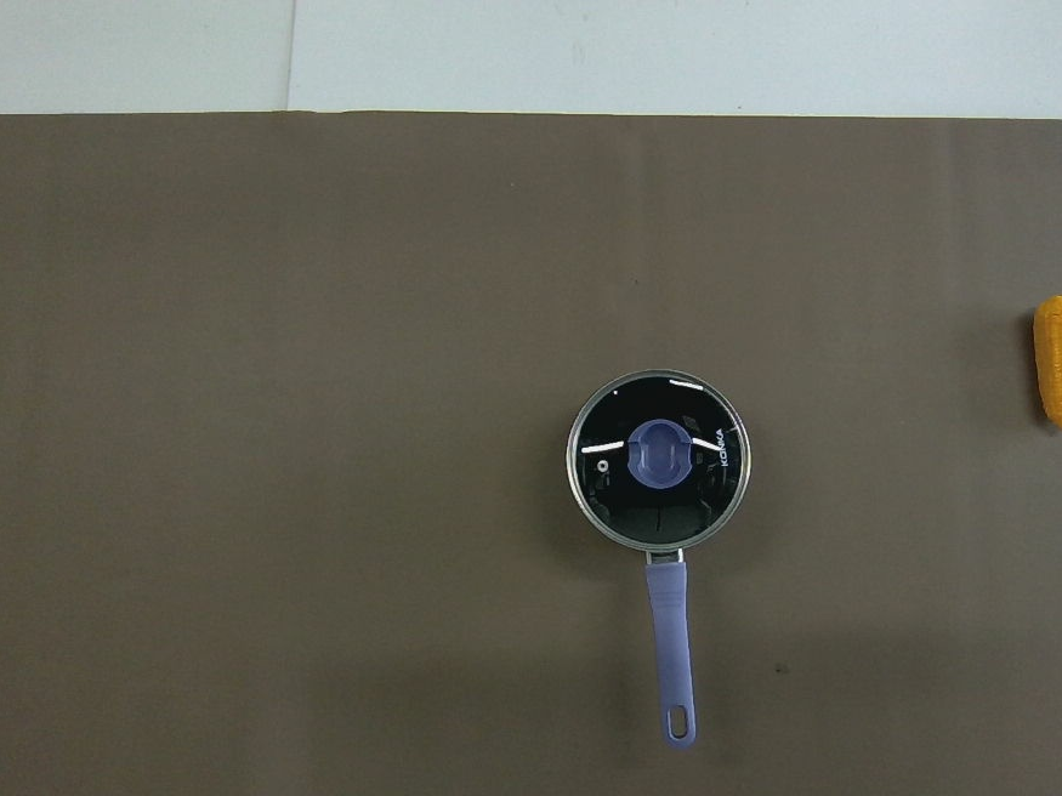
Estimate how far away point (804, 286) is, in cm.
90.2
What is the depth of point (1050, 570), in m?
0.863
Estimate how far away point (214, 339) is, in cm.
88.6
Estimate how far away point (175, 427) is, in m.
0.873
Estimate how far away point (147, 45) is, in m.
0.944
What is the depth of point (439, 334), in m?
0.894
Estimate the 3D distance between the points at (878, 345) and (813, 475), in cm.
15.8
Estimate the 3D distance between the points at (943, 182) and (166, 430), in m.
0.879
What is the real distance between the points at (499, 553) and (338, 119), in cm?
51.5
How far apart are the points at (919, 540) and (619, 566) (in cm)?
31.4
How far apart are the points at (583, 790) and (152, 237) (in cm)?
74.2
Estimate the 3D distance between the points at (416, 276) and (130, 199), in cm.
33.3
